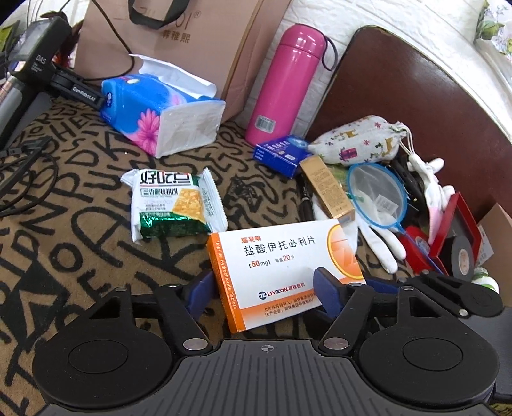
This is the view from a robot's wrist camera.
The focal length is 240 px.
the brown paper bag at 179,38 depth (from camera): 9.4 in.
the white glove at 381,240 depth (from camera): 10.0 in.
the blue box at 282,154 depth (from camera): 10.6 in.
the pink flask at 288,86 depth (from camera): 11.5 in.
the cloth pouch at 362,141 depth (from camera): 11.1 in.
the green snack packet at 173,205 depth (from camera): 6.4 in.
